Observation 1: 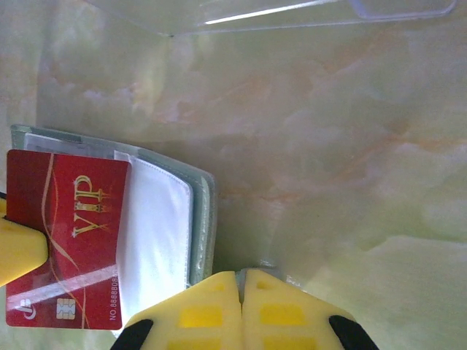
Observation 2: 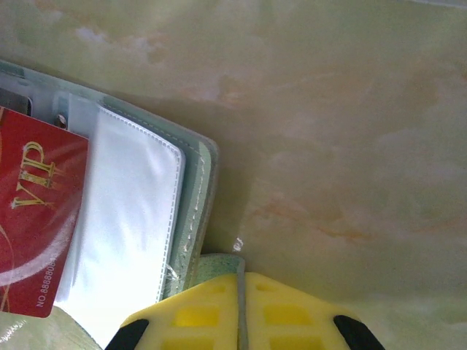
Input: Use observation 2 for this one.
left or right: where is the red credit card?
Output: left
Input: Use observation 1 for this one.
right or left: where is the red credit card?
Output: left
